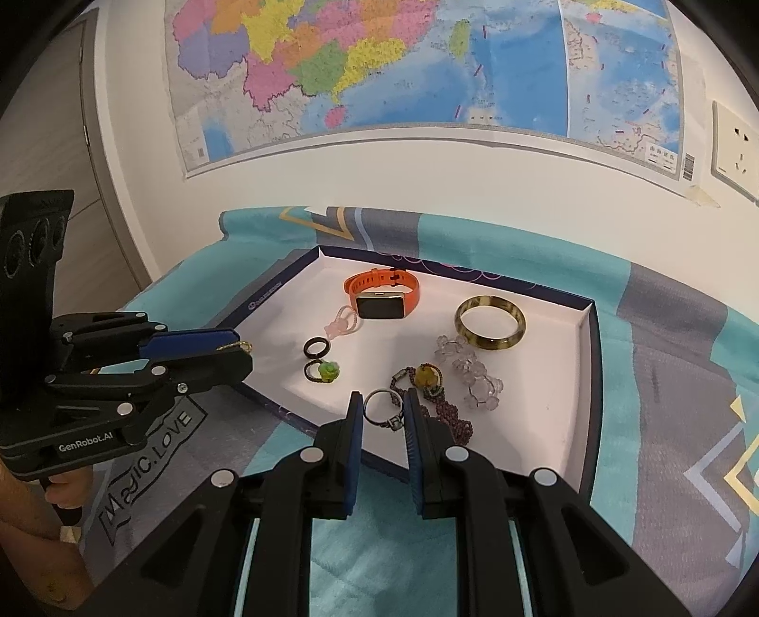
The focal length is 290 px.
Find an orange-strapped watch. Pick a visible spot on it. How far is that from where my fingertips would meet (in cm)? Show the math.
Where the fingertips would meet: pixel (383, 408), depth ≈ 12.9 cm
Orange-strapped watch: pixel (373, 305), depth ≈ 25.0 cm
Forward = object depth - fingertip depth = 25.0 - 12.9 = 12.1 cm
Right of the fingertips ≈ -0.8 cm
Down from the fingertips ≈ -5.6 cm
Distance = √(forward² + right² + down²) = √(12.1² + (-0.8)² + (-5.6)²) = 13.4 cm
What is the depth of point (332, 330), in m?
0.248
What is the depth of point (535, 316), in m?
0.237
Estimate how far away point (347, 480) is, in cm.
7.4
